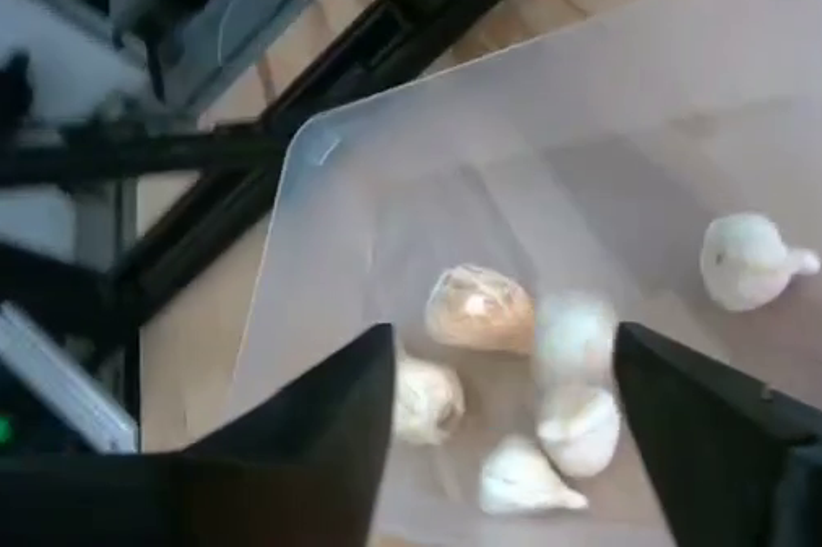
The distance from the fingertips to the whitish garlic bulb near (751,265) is 0.112 metres.
